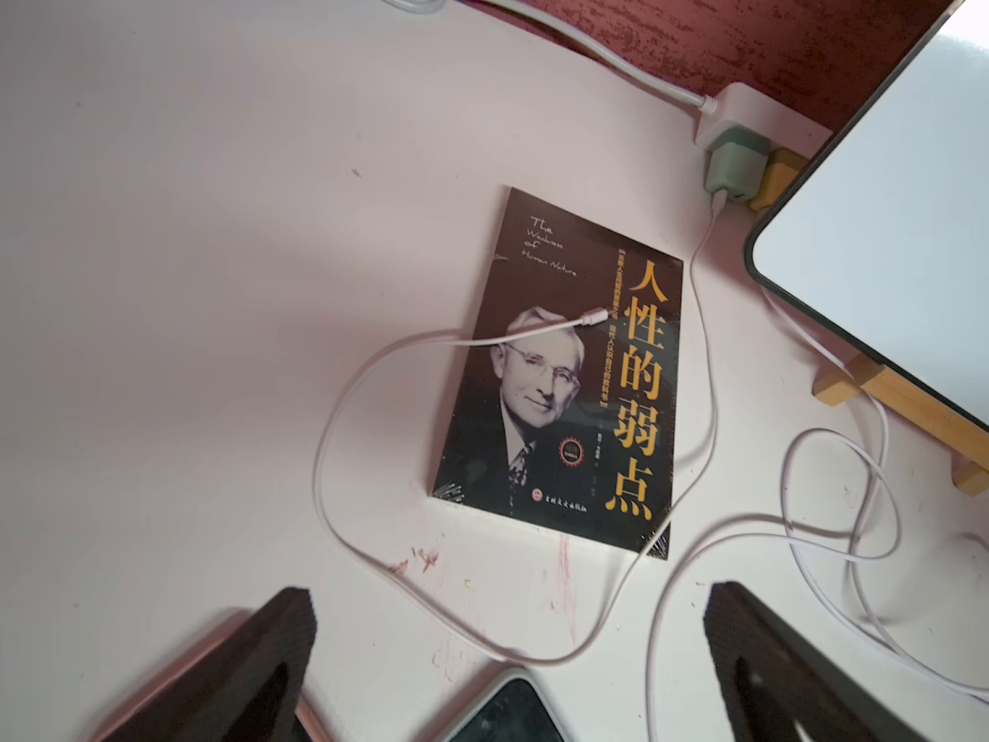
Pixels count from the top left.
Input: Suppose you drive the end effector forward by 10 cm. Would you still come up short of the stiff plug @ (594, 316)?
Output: Yes
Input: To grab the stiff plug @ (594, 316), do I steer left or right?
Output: Right
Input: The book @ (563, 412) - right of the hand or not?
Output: Yes
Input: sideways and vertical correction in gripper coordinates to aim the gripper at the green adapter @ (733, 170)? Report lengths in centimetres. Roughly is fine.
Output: 19 cm to the right, 7 cm up
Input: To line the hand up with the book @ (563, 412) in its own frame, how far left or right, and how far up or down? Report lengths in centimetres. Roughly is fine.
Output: 3 cm to the right, 5 cm down
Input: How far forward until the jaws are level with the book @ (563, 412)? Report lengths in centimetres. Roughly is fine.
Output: 15 cm
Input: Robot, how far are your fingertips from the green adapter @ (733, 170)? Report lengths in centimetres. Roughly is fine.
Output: 39 cm
